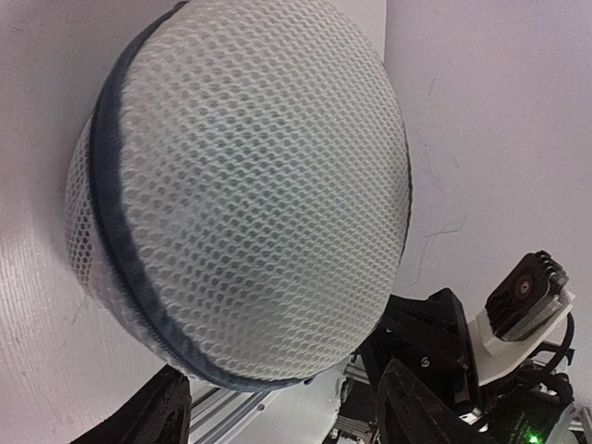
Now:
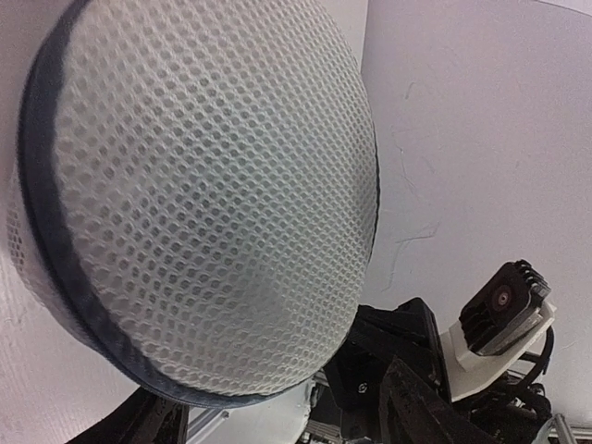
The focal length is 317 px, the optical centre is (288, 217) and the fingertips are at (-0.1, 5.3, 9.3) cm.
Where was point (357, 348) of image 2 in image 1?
[392, 335]
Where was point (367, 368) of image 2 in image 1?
[402, 354]
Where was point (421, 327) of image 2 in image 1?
[450, 316]
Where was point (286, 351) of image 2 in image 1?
[320, 341]
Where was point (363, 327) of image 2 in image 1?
[397, 316]
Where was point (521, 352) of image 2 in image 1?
[541, 339]
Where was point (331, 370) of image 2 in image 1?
[368, 357]
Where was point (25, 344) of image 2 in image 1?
[78, 343]
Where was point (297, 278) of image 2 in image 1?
[331, 276]
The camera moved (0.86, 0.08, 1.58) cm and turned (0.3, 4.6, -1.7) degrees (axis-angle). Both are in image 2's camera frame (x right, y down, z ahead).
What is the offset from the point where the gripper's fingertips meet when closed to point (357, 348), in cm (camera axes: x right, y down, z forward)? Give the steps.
In image 1: (392, 335)
Lens distortion: too large to triangulate
Estimated depth ≈ 16.9 cm
Right of the camera ≈ 4.0 cm
Down from the camera ≈ 7.5 cm
Offset = (right, down, depth) - fingertips = (4.0, 7.5, 16.9) - (-0.1, 5.3, 9.3) = (4.1, 2.2, 7.6) cm
Between the fingers? no
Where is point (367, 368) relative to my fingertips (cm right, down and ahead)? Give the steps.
In image 1: (402, 354)
Lens distortion: too large to triangulate
Estimated depth ≈ 16.7 cm
Right of the camera ≈ 4.6 cm
Down from the camera ≈ 8.9 cm
Offset = (right, down, depth) - fingertips = (4.6, 8.9, 16.7) - (-0.1, 5.3, 9.3) = (4.7, 3.6, 7.4) cm
Between the fingers? no
